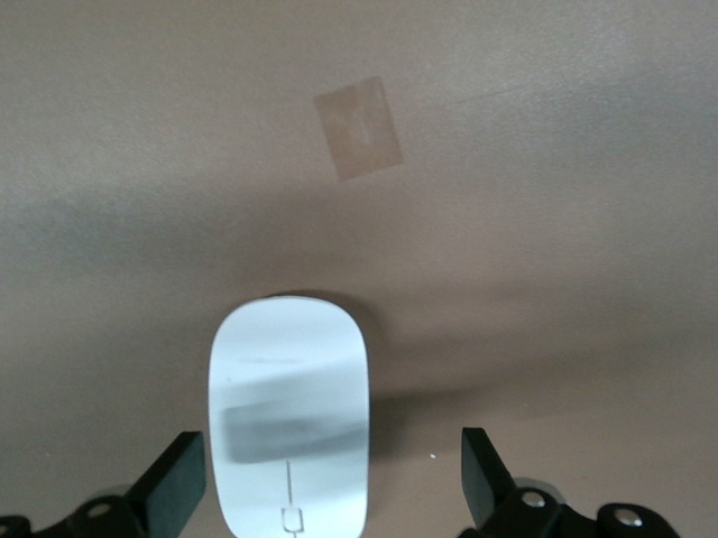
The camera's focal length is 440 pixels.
The lateral shift required before the jaws line up with the white mouse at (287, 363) is 1.7 cm left.
In the gripper's frame, the white mouse sits relative to its pointing line, up or down, at 3.0 cm up.
